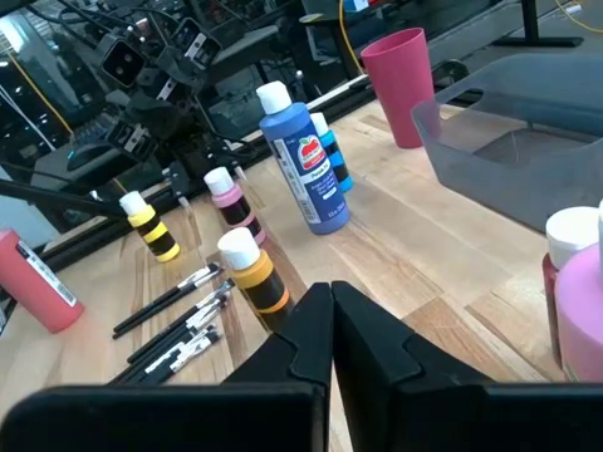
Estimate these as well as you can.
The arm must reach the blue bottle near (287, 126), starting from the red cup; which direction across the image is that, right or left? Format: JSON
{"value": "left"}
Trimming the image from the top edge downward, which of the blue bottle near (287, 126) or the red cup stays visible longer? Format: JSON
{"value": "the blue bottle"}
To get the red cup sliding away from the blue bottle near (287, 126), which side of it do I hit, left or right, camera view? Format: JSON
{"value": "left"}
